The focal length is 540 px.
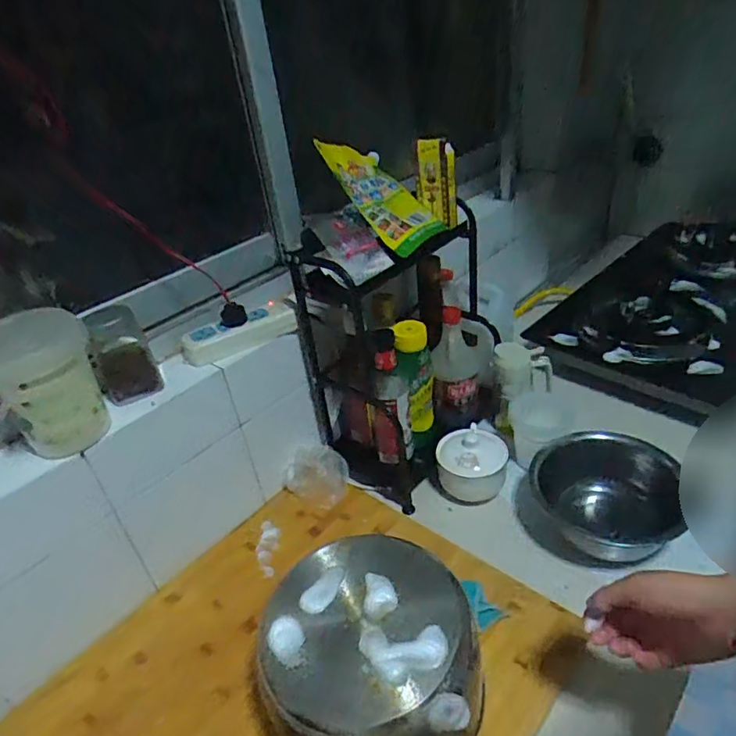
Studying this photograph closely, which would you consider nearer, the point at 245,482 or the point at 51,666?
the point at 51,666

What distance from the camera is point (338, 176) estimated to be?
2.682 feet

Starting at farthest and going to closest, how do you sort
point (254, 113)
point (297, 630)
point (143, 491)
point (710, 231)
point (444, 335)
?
1. point (710, 231)
2. point (444, 335)
3. point (254, 113)
4. point (143, 491)
5. point (297, 630)

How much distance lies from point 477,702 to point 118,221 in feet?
3.140

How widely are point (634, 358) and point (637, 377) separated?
0.036m

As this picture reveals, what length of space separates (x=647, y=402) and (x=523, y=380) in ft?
0.864

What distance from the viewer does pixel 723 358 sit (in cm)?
99.8

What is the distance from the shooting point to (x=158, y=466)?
73.9 centimetres

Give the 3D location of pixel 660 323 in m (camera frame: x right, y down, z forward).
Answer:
(0.544, -0.084, 1.011)

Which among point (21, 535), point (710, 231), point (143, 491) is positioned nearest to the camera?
point (21, 535)

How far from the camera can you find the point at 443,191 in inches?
32.96

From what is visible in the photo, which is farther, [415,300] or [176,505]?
[415,300]

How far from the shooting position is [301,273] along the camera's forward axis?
2.485ft

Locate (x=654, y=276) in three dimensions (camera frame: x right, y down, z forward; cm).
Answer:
(71.8, -22.8, 136.3)

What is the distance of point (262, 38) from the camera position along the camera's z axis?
77.6 cm

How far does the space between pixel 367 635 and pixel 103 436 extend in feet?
1.275

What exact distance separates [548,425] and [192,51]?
0.900m

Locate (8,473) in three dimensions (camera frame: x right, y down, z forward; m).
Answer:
(-0.409, 0.120, 0.617)

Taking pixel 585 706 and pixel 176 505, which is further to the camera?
pixel 176 505

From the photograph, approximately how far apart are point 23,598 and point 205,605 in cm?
21.9

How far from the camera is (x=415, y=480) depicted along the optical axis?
3.059 feet

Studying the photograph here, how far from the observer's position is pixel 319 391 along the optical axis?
867mm

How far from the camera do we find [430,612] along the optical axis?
53.9 cm
